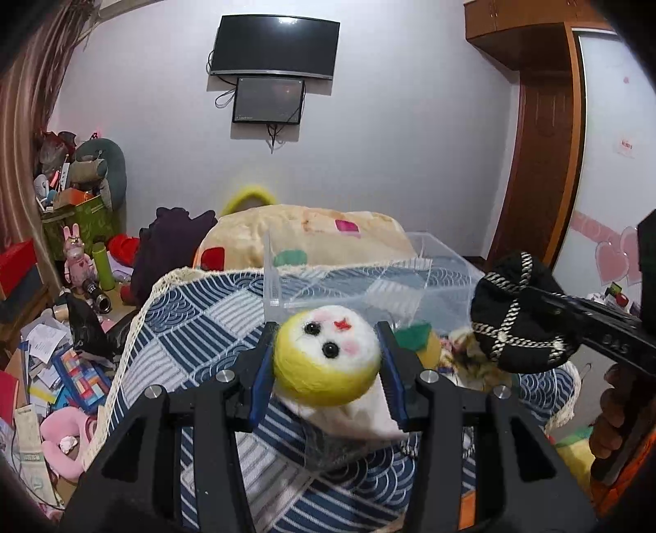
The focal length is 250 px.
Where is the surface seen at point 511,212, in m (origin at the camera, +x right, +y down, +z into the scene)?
(1.661, -0.478, 1.814)

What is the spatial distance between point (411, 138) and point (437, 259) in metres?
1.52

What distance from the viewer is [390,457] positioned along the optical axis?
14.9 centimetres

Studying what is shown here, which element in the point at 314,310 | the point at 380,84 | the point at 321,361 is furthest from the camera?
the point at 380,84

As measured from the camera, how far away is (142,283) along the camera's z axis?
1.901 feet

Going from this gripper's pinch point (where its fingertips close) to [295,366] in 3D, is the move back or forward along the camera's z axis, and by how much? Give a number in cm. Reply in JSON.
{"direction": "back", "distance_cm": 4.6}

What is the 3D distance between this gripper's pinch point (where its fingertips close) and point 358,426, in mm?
67

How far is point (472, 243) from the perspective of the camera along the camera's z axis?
2.15 metres

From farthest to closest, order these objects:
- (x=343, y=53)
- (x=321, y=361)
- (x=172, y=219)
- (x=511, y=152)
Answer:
(x=511, y=152), (x=343, y=53), (x=172, y=219), (x=321, y=361)

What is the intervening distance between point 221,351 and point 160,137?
1.57 metres

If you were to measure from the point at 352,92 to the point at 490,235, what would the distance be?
181.6cm

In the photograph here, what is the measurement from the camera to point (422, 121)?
1.49 metres

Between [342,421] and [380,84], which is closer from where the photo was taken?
[342,421]

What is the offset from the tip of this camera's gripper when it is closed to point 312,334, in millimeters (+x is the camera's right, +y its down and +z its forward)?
(-6, -9, -38)

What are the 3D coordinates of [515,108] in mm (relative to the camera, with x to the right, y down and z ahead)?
(1739, -1460, 1502)

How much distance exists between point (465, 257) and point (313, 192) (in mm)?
1605

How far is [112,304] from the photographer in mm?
617

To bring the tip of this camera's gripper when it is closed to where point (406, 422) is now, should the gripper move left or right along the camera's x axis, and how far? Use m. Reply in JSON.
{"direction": "right", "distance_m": 0.023}

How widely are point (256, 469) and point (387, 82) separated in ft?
6.08

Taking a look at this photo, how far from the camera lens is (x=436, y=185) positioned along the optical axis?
1767 millimetres

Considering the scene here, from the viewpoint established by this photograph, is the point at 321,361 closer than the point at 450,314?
Yes

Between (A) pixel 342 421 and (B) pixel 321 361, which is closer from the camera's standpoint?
(B) pixel 321 361

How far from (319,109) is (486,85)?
4.951ft

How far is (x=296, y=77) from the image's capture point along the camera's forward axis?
1163 mm

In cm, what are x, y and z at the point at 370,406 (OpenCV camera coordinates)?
(2.6, 8.9, 13.9)

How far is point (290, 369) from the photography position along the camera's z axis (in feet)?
0.28

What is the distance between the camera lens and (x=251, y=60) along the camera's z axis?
1035 millimetres
